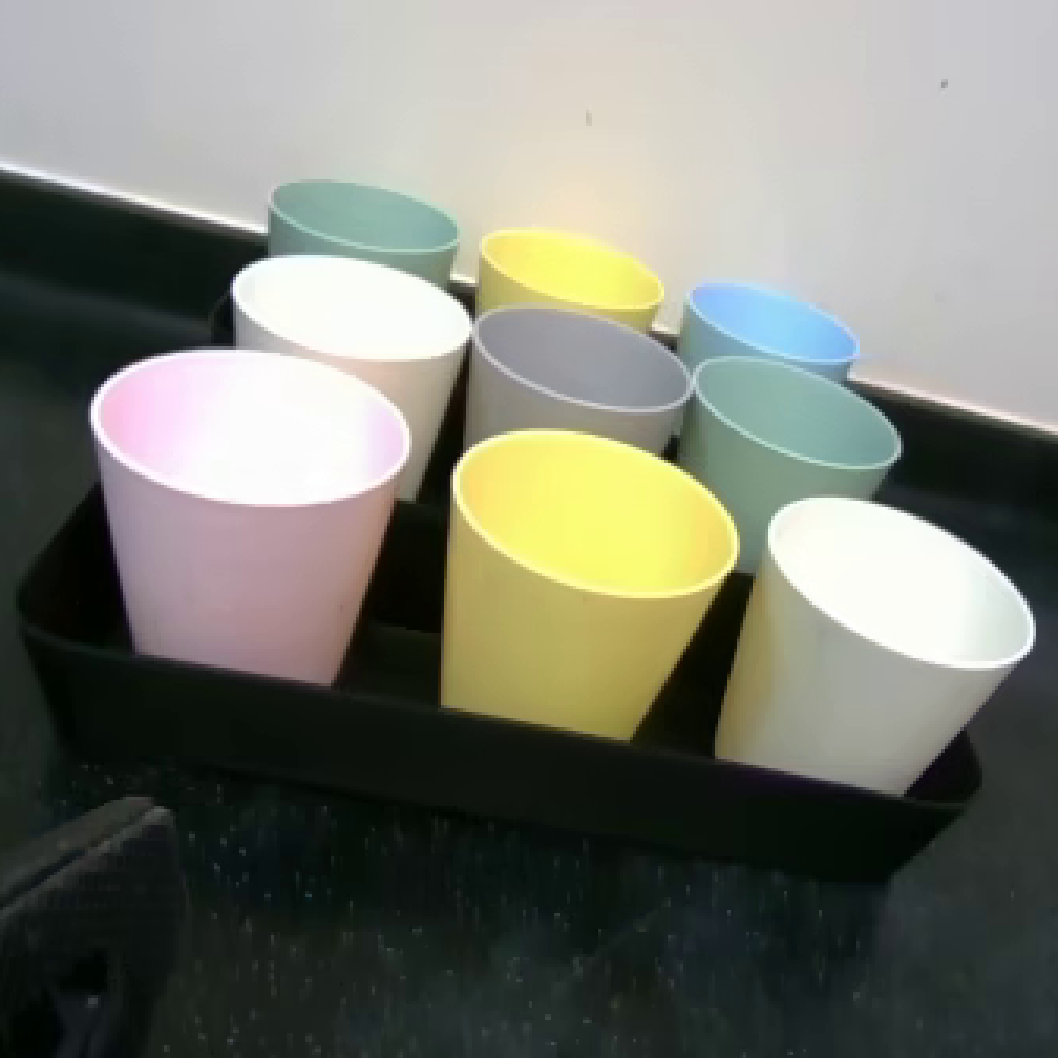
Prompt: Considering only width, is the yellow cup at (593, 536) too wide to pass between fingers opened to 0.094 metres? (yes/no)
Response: No

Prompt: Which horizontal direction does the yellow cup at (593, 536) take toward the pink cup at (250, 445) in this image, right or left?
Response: left

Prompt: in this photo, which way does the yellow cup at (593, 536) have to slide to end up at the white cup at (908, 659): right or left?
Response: right

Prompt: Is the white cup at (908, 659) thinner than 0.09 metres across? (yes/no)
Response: Yes

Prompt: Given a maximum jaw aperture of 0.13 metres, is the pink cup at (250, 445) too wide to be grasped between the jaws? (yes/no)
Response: No

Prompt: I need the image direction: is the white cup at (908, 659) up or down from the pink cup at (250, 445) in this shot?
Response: down

